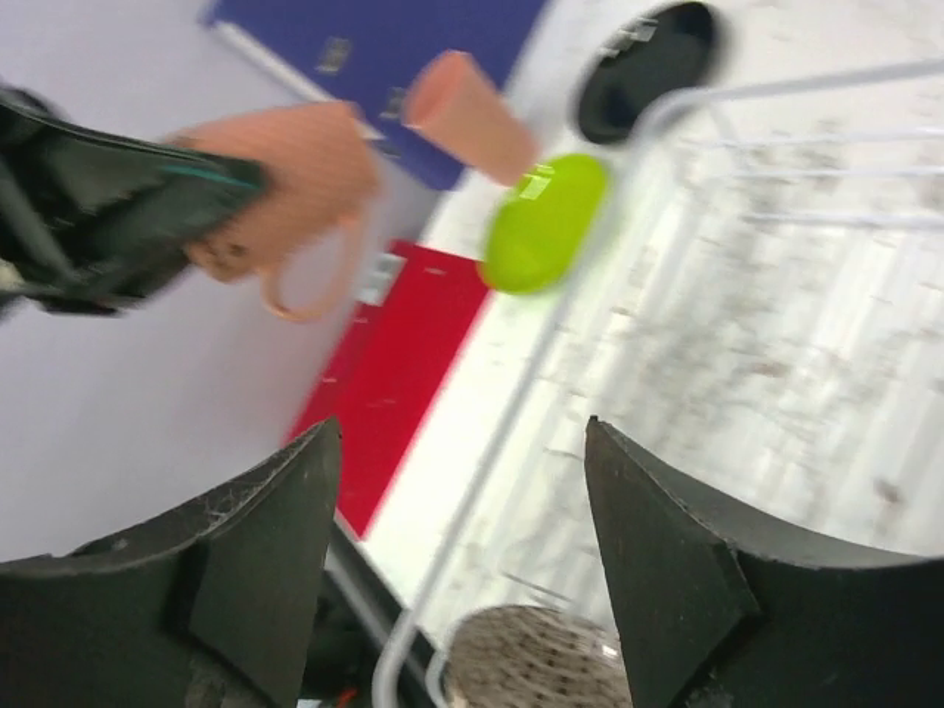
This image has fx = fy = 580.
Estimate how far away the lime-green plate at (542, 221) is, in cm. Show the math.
True size ~ 14.5 cm
Edge pixels: (509, 292), (572, 154)
Size in pixels = sqrt((572 - 509)**2 + (292 - 154)**2) = 152 px
Depth = focal length * true size / size in pixels = 580 * 14.5 / 152 = 55.3 cm
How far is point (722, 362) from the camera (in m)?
0.38
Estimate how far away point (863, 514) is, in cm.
29.5
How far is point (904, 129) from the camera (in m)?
0.36
